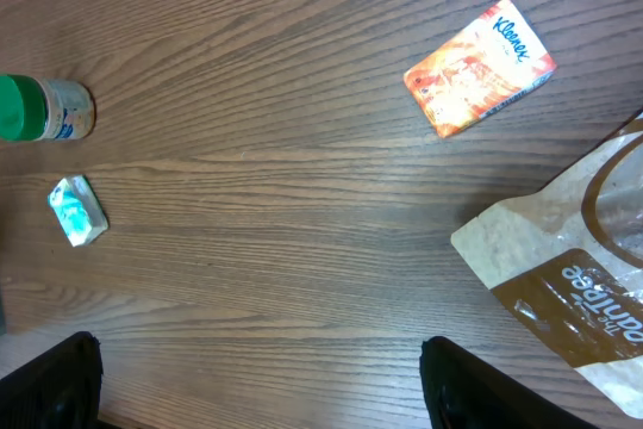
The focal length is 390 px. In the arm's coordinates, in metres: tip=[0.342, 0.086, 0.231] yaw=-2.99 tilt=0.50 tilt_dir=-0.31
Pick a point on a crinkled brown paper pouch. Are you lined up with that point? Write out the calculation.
Crinkled brown paper pouch: at (555, 248)
Where the gripper would land: (406, 201)
Error right in the image ≈ 0.091 m
Error up in the image ≈ -0.012 m
Image right, in the arm's axes = (cos(yaw), sin(yaw)) = (cos(-2.99), sin(-2.99)) = (-0.989, -0.151)
Image up, in the arm's axes = (-sin(yaw), cos(yaw)) = (0.151, -0.989)
Move = error right * image right + error up * image up = 0.091 * (-0.989, -0.151) + (-0.012) * (0.151, -0.989) = (-0.092, -0.002) m
Target = tip + move = (0.342, 0.086) + (-0.092, -0.002) = (0.250, 0.084) m
Distance to move = sqrt((-0.092)^2 + (-0.002)^2) = 0.092 m
Lined up (within 0.02 m)? 0.092 >= 0.02, so no
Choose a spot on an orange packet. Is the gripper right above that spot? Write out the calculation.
Orange packet: at (492, 64)
Where the gripper would land: (406, 201)
Error right in the image ≈ 0.049 m
Error up in the image ≈ 0.095 m
Image right, in the arm's axes = (cos(yaw), sin(yaw)) = (cos(-2.99), sin(-2.99)) = (-0.989, -0.151)
Image up, in the arm's axes = (-sin(yaw), cos(yaw)) = (0.151, -0.989)
Move = error right * image right + error up * image up = 0.049 * (-0.989, -0.151) + 0.095 * (0.151, -0.989) = (-0.034, -0.101) m
Target = tip + move = (0.342, 0.086) + (-0.034, -0.101) = (0.308, -0.015) m
Distance to move = sqrt((-0.034)^2 + (-0.101)^2) = 0.107 m
Lined up (within 0.02 m)? 0.107 >= 0.02, so no
